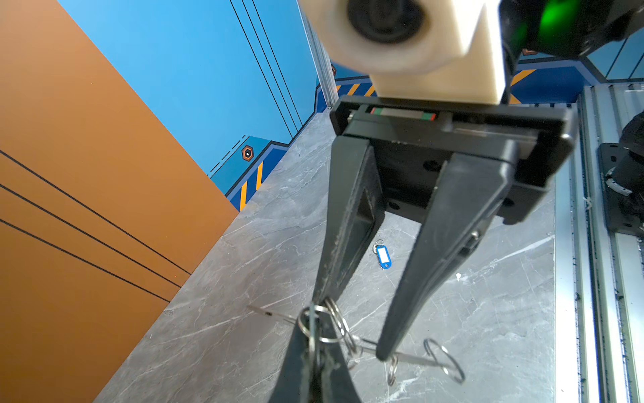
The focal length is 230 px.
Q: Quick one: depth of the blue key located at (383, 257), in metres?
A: approximately 0.458 m
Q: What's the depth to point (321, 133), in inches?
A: approximately 32.4 in
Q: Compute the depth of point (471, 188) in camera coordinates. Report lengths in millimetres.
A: approximately 83 mm
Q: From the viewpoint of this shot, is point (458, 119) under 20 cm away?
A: yep
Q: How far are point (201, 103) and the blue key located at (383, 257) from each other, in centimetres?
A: approximately 54.0 cm
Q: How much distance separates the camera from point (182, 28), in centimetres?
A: approximately 49.6 cm
